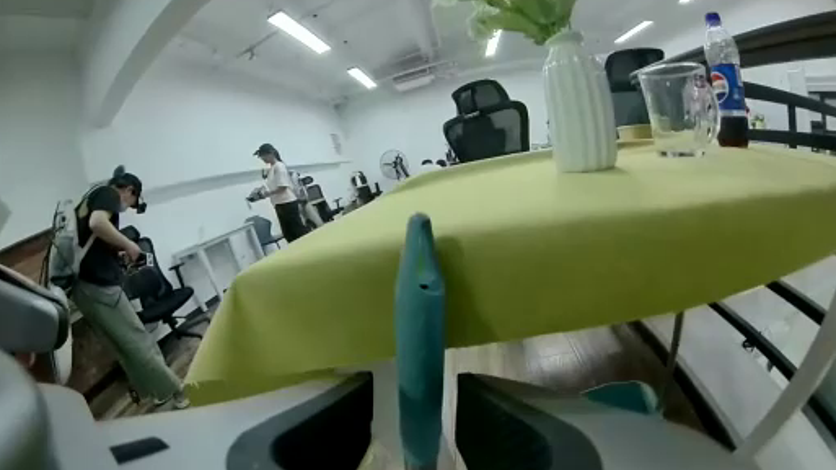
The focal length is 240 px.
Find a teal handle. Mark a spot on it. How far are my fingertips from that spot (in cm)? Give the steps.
Where the fingertips would meet: at (398, 369), depth: about 10.7 cm
Teal handle: at (418, 288), depth: about 8.1 cm
Ahead = object depth - fingertip depth = 8.1 - 10.7 = -2.6 cm
Right of the fingertips: about 0.8 cm
Down from the fingertips: about -4.2 cm
Total distance = sqrt(ahead^2 + right^2 + down^2) = sqrt((-2.6)^2 + 0.8^2 + (-4.2)^2) = 5.0 cm
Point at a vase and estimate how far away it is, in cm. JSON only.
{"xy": [580, 119], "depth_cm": 16.9}
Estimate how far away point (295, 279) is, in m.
0.115
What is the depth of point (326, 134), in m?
5.089
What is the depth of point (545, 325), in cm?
8.8
